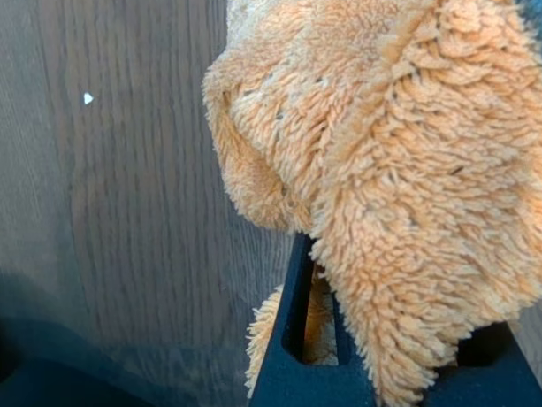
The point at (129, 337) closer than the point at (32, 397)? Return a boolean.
false
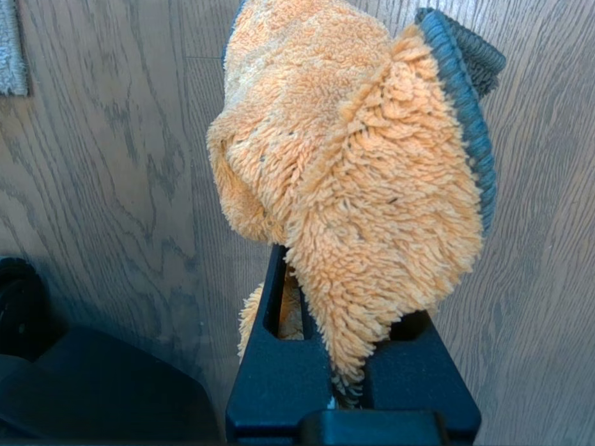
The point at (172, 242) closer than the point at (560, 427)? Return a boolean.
true
